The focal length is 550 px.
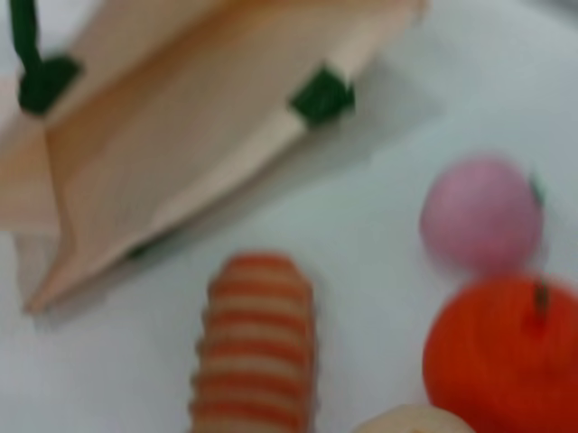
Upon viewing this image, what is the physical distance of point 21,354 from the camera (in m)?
0.357

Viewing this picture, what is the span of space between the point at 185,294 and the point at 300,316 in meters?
0.095

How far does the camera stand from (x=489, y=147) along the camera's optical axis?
372 millimetres

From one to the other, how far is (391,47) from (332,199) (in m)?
0.159

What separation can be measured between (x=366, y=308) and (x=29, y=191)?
0.786ft

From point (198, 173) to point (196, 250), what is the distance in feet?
0.201

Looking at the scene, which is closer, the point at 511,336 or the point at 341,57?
the point at 511,336

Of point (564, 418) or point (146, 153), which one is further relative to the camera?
point (146, 153)

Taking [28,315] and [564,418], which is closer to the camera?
[564,418]

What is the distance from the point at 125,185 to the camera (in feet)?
1.352

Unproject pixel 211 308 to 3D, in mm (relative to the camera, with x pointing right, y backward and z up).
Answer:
(-47, -308, -51)

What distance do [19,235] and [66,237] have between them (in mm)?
36

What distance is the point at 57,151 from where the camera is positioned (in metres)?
0.444

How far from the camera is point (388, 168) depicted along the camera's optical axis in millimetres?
380

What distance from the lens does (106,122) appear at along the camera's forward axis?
451 mm

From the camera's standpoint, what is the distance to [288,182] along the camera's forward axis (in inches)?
15.39

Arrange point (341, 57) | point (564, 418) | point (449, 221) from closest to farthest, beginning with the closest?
point (564, 418) < point (449, 221) < point (341, 57)

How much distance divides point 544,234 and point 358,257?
0.363 feet

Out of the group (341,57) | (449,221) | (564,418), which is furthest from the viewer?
(341,57)

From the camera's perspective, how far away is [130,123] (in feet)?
1.464

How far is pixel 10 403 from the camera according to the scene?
33.8 centimetres

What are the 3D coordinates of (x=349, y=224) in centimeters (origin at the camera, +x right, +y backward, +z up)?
(3.6, -36.0, -0.4)

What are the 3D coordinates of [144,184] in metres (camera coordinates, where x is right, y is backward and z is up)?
(-0.113, -0.409, 0.025)
